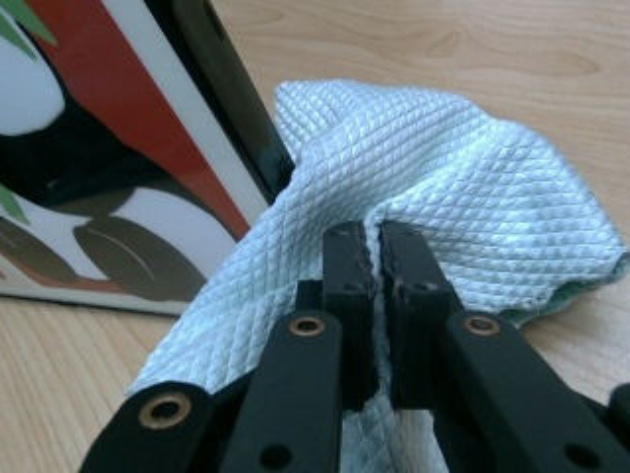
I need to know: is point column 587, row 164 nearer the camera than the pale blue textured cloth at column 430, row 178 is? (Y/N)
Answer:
N
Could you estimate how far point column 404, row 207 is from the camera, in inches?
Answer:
About 3.8 in.
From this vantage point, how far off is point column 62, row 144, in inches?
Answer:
Estimated at 4.4 in.
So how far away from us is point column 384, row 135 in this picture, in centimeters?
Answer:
Its depth is about 9.3 cm.
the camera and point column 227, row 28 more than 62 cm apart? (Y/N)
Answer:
N
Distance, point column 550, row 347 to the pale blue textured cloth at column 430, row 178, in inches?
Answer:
Estimated: 2.1 in.
